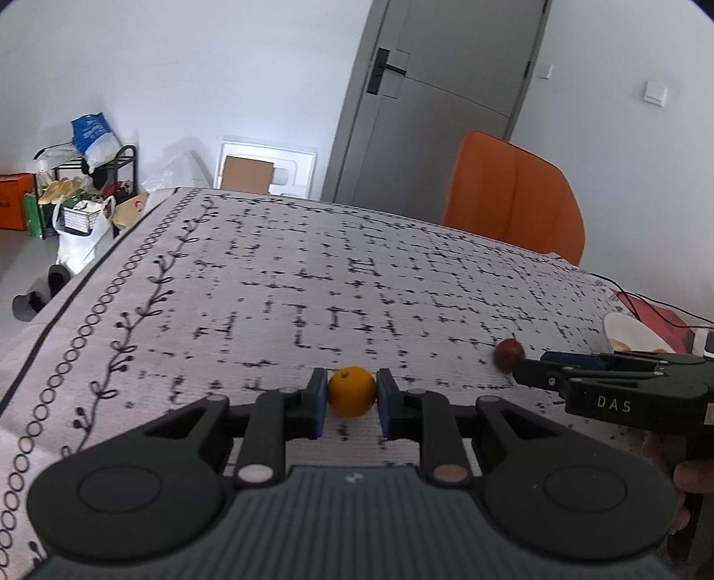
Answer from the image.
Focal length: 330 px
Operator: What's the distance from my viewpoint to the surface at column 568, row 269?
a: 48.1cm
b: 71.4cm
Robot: a
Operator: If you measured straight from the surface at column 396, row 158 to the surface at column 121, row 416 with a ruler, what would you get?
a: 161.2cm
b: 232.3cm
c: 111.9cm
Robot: a
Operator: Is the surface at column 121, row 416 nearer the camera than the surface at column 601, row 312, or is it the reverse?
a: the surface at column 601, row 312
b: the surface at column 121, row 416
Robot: b
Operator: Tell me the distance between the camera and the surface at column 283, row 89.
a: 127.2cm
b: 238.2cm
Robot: a
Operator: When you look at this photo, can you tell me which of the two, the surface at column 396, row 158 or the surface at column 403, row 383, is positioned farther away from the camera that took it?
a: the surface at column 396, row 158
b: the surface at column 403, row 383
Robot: a
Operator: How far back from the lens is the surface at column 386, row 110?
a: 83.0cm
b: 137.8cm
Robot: b
